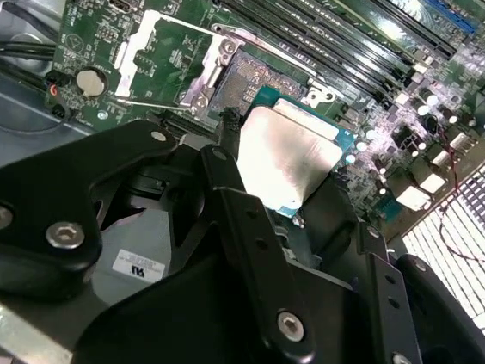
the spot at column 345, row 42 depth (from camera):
23 centimeters
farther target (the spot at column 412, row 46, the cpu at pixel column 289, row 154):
The spot at column 412, row 46
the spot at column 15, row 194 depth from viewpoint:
6 centimeters
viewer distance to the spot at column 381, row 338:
7 centimeters
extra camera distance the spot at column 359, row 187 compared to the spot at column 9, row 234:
25 centimeters
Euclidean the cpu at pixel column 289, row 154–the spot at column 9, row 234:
11 centimeters
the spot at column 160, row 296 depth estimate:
6 centimeters
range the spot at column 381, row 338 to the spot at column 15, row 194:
8 centimeters
